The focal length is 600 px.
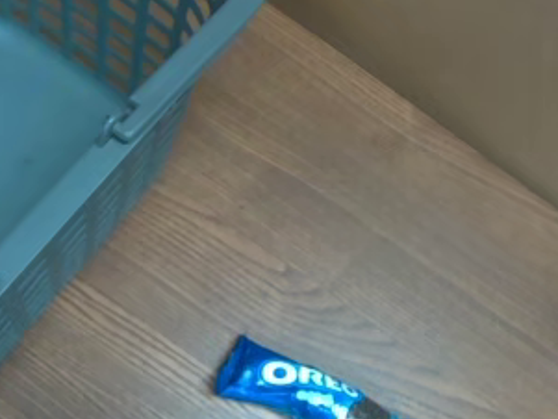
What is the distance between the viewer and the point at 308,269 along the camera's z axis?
591mm

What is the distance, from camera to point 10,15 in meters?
0.580

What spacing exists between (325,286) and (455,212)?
179 mm

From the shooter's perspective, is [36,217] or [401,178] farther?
[401,178]

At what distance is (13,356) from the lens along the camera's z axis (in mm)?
505

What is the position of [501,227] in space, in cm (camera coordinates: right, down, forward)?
(25.2, 2.0, 66.2)

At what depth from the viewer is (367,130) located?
0.668 m

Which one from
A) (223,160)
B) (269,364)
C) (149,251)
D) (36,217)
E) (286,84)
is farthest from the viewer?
(286,84)

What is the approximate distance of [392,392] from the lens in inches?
22.16

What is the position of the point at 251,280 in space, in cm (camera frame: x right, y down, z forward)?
(-2.5, 6.9, 57.4)

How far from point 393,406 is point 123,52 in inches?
15.96

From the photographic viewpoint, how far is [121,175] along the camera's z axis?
1.272 ft

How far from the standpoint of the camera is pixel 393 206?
64.0 centimetres

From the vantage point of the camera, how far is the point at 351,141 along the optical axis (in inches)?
25.90

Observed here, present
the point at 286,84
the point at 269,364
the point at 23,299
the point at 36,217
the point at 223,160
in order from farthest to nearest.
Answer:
the point at 286,84 → the point at 223,160 → the point at 269,364 → the point at 23,299 → the point at 36,217

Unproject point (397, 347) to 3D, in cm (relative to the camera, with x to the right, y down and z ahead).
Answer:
(11.8, 13.7, 58.1)

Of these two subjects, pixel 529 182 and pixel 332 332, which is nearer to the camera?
pixel 332 332

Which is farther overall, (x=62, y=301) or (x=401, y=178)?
(x=401, y=178)

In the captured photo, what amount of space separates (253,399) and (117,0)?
34.1cm

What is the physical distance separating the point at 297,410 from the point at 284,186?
22.6 cm

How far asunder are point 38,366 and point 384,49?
0.475 metres

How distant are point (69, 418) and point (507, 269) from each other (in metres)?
0.460

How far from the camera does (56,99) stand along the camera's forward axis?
58.6 centimetres
